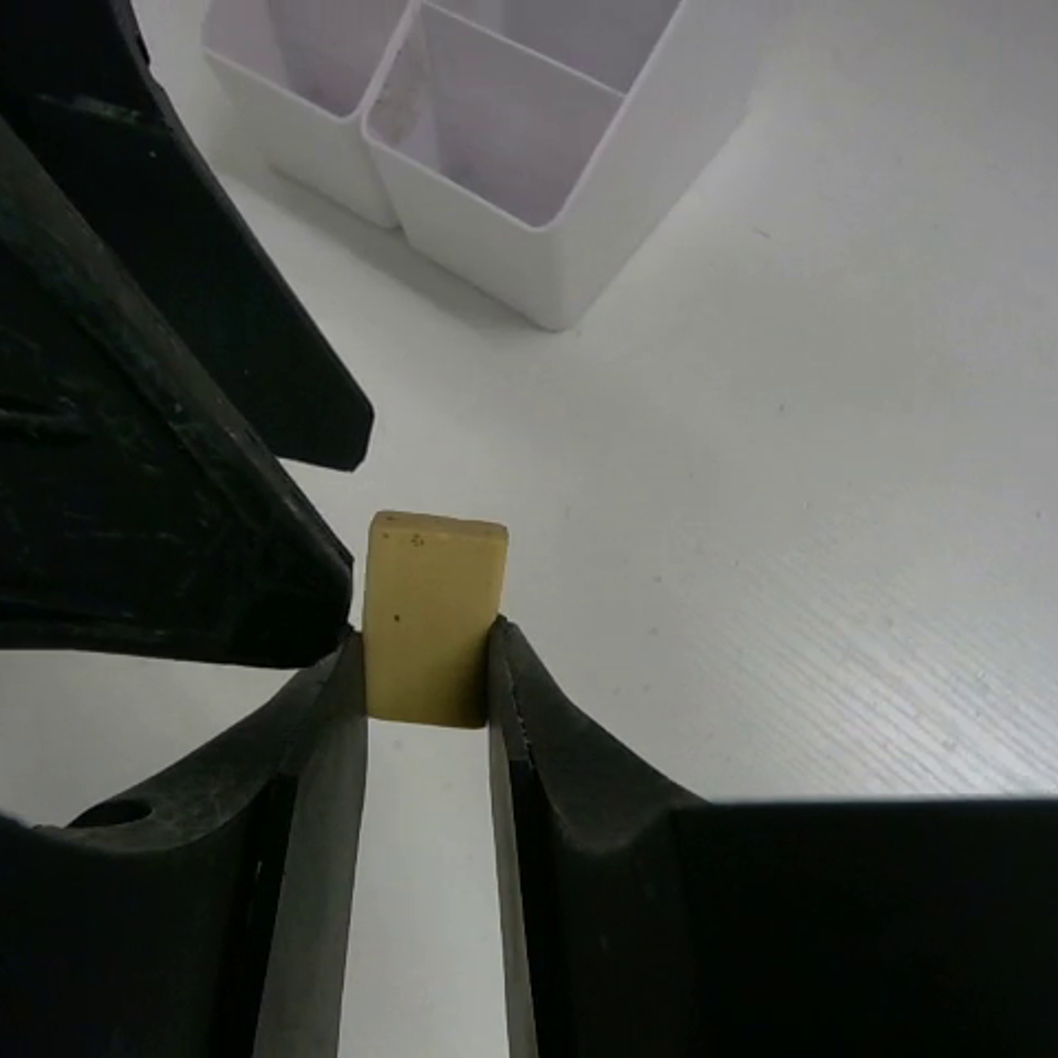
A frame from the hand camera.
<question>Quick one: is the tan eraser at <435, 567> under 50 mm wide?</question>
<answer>Yes</answer>
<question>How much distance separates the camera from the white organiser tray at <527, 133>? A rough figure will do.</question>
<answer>Around 34 cm</answer>
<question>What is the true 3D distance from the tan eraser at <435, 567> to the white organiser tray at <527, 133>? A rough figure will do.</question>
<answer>Around 26 cm</answer>
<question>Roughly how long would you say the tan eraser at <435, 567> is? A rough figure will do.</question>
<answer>Around 3 cm</answer>
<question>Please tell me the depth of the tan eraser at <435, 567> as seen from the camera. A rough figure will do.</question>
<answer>Around 14 cm</answer>
